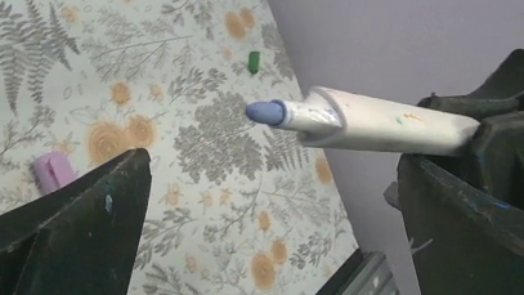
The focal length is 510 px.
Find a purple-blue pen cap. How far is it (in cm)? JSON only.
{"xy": [53, 170], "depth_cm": 35.6}
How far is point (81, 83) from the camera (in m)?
0.422
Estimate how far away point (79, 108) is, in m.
0.411
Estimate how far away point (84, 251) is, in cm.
10.0
